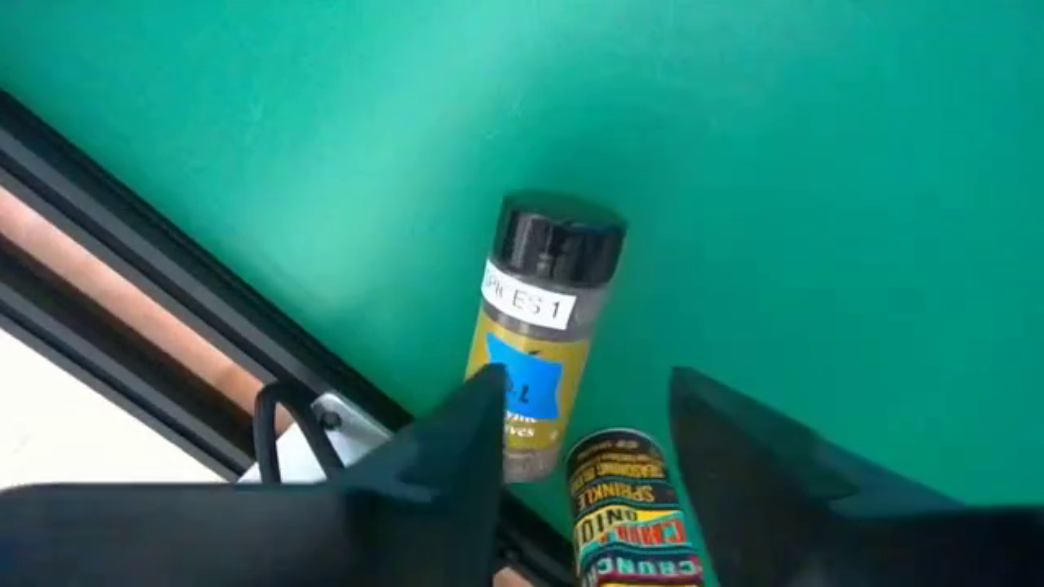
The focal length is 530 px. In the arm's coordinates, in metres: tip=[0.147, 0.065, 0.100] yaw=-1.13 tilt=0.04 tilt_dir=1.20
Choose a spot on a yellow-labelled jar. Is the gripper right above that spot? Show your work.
Yellow-labelled jar: at (539, 362)
Spot straight below the gripper: (564, 293)
Offset right in the picture ≈ -0.008 m
Offset up in the picture ≈ -0.025 m
Picture right, in the arm's axes = (cos(yaw), sin(yaw)) = (cos(-1.13), sin(-1.13)) = (0.427, -0.904)
Picture up, in the arm's axes = (-sin(yaw), cos(yaw)) = (0.904, 0.427)
Move = offset right × picture right + offset up × picture up = -0.008 × (0.427, -0.904) + (-0.025) × (0.904, 0.427) = (-0.026, -0.003) m
New position = tip + move = (0.147, 0.065) + (-0.026, -0.003) = (0.121, 0.062) m
Distance to move = √((-0.026)² + (-0.003)²) = 0.026 m
Lined up (within 0.02 m)? 0.026 ≥ 0.02, so no
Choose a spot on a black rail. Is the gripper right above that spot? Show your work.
Black rail: at (147, 229)
Spot straight below the gripper: (564, 293)
Offset right in the picture ≈ -0.162 m
Offset up in the picture ≈ 0.015 m
Picture right, in the arm's axes = (cos(yaw), sin(yaw)) = (cos(-1.13), sin(-1.13)) = (0.427, -0.904)
Picture up, in the arm's axes = (-sin(yaw), cos(yaw)) = (0.904, 0.427)
Move = offset right × picture right + offset up × picture up = -0.162 × (0.427, -0.904) + 0.015 × (0.904, 0.427) = (-0.056, 0.153) m
New position = tip + move = (0.147, 0.065) + (-0.056, 0.153) = (0.091, 0.218) m
Distance to move = √((-0.056)² + 0.153²) = 0.163 m
Lined up (within 0.02 m)? 0.163 ≥ 0.02, so no
